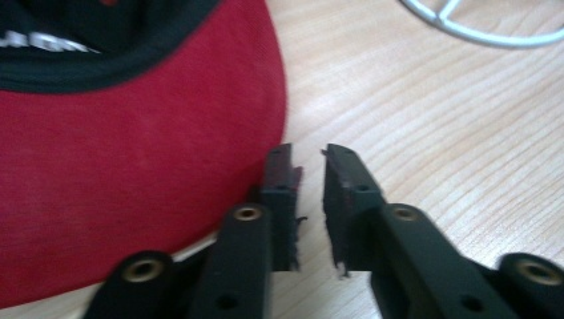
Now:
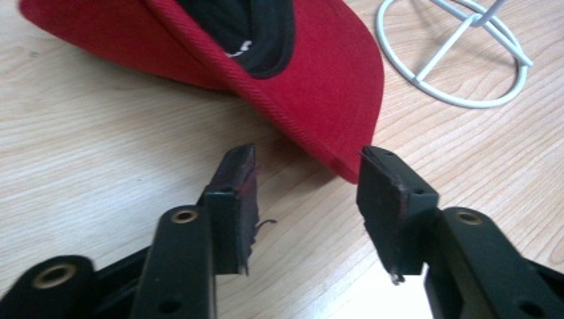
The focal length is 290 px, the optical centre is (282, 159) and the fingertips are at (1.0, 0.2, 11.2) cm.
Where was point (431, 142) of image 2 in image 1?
[465, 90]
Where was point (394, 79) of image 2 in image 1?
[411, 23]
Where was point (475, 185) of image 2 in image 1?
[531, 138]
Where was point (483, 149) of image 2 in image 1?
[536, 94]
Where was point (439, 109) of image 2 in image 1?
[472, 52]
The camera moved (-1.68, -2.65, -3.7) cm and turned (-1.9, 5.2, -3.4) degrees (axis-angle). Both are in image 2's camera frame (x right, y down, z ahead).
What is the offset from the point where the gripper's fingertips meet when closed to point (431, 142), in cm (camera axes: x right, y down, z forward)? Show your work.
Same point in image 1: (465, 90)
Lens distortion: small
Without the rotation = (465, 90) rotated by (1.9, -5.2, 3.4) degrees = (435, 93)
Shift in y = 93 - 142 = -49 px
Pixels from centre = 93 - 159 = -66 px
Depth = (focal length * move down - pixels from centre * move ahead) / shift = (290 * (-2.65) - (-66) * (-3.7)) / (-49) = (-768.5 - 244.2) / (-49) = -1012.7 / (-49) = 20.7 cm
Right of the camera = (x - centre x) * depth / focal length = (431 - 282) * 20.7 / 290 = 10.6 cm
Down from the camera = (y - centre y) * depth / focal length = (142 - 159) * 20.7 / 290 = -1.2 cm
Offset = (right, down, depth) - fingertips = (10.6, -1.2, 20.7) - (1.0, 0.2, 11.2) = (9.6, -1.4, 9.5) cm
Between the fingers? no
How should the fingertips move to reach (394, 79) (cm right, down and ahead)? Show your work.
Same point in image 1: (411, 23)
Lens distortion: small
Without the rotation = (411, 23) rotated by (1.9, -5.2, 3.4) degrees = (390, 23)
Shift in y = 23 - 79 = -56 px
Pixels from centre = 23 - 159 = -136 px
Depth = (focal length * move down - pixels from centre * move ahead) / shift = (290 * (-2.65) - (-136) * (-3.7)) / (-56) = (-768.5 - 503.2) / (-56) = -1271.7 / (-56) = 22.7 cm
Right of the camera = (x - centre x) * depth / focal length = (394 - 282) * 22.7 / 290 = 8.8 cm
Down from the camera = (y - centre y) * depth / focal length = (79 - 159) * 22.7 / 290 = -6.3 cm
Offset = (right, down, depth) - fingertips = (8.8, -6.3, 22.7) - (1.0, 0.2, 11.2) = (7.8, -6.5, 11.5) cm
Between the fingers? no
